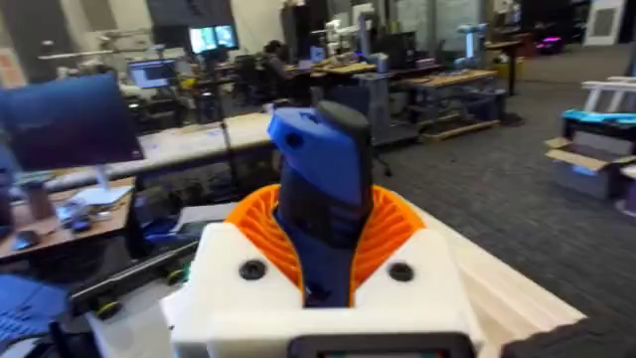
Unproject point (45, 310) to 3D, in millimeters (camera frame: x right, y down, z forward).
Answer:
(-584, 290, 765)

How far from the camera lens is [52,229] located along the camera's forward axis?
1.457 meters

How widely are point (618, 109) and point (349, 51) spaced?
3.132m

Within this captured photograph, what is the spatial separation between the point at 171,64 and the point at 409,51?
299.6cm

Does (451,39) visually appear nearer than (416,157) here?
No

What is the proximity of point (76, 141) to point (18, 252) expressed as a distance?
1.716ft

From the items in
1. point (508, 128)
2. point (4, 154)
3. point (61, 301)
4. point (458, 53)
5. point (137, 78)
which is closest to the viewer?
point (61, 301)

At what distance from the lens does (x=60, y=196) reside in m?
1.808

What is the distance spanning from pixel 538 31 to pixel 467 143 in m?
2.945

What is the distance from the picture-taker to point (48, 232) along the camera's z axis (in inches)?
56.38

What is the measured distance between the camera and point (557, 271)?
2.080 meters

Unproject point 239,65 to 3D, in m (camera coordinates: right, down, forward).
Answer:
(-1.099, -1.450, 4.859)

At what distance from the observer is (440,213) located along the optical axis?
2.848 meters

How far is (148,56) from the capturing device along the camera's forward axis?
444.0 centimetres

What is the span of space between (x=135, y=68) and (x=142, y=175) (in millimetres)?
2481

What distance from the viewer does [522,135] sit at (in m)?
4.294

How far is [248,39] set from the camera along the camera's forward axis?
5.246 m

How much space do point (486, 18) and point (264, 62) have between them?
333.8cm

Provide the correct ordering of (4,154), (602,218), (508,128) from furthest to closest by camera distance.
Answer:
(508,128)
(602,218)
(4,154)

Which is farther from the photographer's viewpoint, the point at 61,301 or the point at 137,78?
the point at 137,78

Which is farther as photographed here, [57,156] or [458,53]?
[458,53]

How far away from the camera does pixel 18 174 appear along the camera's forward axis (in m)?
1.701

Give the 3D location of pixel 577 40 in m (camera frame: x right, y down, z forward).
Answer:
(4.124, -2.153, 5.854)
